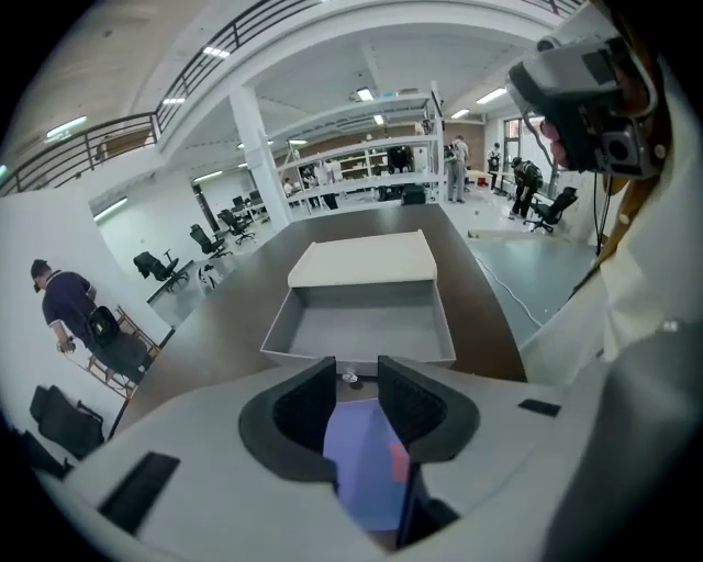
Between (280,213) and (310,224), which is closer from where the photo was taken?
(310,224)

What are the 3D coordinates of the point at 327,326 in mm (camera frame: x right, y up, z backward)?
(-46, -84, -281)

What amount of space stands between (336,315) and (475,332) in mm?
233

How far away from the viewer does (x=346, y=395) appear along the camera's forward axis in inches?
7.59

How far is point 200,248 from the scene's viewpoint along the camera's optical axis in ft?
12.28

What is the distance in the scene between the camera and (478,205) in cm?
342.3

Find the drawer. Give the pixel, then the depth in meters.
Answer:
(361, 328), 0.263 meters

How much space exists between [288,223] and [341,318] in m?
2.32

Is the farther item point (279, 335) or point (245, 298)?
point (245, 298)

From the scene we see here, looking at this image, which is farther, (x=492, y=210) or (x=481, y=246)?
(x=492, y=210)

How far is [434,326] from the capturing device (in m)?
0.23

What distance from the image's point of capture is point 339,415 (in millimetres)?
173

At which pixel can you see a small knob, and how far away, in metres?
[347,378], 0.181 metres

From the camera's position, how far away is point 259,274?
0.49m

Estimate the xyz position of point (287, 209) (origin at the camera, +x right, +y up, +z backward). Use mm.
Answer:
(-958, 1000, -2180)

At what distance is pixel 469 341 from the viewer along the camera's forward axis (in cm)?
20.9

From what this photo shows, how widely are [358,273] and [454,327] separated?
17.7cm

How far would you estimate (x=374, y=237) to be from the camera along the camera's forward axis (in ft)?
1.13

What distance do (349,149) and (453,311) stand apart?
1.91m
